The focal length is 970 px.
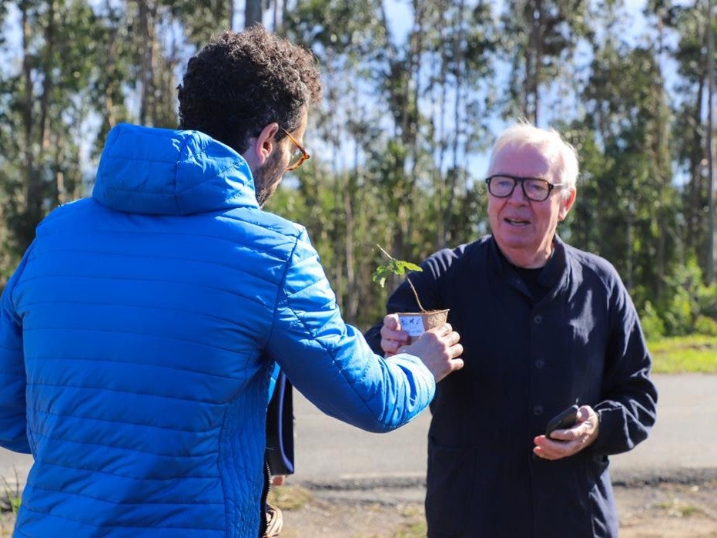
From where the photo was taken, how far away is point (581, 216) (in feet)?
133

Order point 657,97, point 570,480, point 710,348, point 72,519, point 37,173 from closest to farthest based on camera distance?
point 72,519
point 570,480
point 710,348
point 37,173
point 657,97

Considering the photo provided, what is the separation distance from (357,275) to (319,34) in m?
18.9

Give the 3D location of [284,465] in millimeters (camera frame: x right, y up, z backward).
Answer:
(-161, -426, -2116)

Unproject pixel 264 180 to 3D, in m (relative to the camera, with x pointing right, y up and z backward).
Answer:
(-0.20, 0.19, -2.09)

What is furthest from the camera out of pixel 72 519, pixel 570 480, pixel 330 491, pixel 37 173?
pixel 37 173

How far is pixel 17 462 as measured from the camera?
738 cm

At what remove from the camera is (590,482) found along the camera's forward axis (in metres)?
2.94

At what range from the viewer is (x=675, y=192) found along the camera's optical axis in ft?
150

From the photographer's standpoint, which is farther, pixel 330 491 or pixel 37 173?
pixel 37 173

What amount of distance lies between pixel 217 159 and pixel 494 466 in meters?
1.47

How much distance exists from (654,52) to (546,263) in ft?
141

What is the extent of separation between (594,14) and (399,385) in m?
42.9

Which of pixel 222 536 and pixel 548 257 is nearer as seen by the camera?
pixel 222 536

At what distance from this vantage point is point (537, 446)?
2.78 metres

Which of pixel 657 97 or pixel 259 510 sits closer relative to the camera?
pixel 259 510

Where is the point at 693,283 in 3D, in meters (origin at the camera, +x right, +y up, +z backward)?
(7.92, -0.34, -23.26)

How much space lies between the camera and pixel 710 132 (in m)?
33.0

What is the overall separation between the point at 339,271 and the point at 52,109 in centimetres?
1357

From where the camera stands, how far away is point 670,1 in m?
37.8

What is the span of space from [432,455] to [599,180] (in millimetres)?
37518

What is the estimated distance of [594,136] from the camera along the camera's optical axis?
1697 inches

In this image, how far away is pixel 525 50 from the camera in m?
36.9
